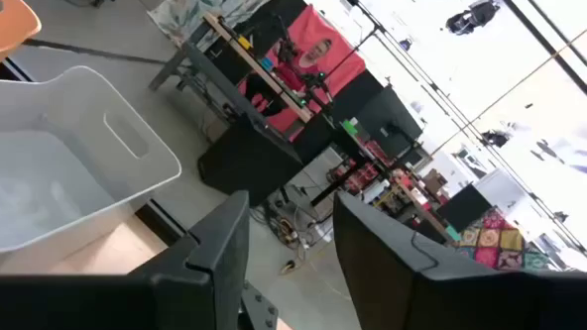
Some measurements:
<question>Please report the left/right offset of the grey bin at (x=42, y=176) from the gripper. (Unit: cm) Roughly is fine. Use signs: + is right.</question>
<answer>-20</answer>
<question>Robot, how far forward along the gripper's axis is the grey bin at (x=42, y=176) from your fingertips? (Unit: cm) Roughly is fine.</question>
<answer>15</answer>
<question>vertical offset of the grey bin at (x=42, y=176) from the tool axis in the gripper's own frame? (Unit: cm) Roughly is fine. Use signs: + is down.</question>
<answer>6</answer>
